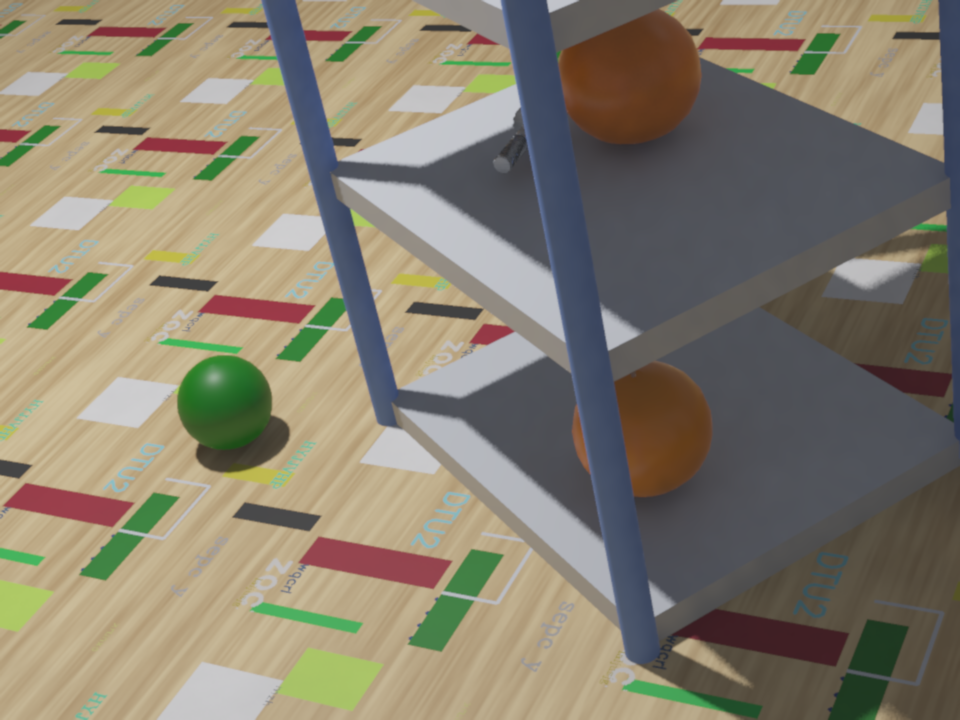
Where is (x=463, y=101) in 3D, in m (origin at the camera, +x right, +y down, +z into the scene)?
(-0.013, -0.210, 1.352)

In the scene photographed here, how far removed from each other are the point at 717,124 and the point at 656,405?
15.2 centimetres

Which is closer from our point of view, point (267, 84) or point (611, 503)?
point (611, 503)

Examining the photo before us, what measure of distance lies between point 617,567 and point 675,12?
30.47 inches

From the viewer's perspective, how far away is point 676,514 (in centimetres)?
85.2

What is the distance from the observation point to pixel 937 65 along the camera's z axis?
1.247 m

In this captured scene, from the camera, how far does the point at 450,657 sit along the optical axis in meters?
0.820

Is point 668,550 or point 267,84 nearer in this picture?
point 668,550

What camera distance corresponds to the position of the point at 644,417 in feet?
2.715

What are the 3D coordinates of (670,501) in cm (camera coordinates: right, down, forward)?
(9.8, 7.3, 86.1)

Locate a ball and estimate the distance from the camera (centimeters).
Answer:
(224, 402), 96.8 centimeters

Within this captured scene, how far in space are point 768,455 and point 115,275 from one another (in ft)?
1.803

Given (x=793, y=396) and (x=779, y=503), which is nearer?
(x=779, y=503)

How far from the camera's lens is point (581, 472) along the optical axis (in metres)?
0.895

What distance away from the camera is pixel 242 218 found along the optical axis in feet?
4.113

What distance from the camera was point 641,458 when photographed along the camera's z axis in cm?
82.9

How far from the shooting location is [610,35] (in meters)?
0.822

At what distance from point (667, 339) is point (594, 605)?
0.171 m
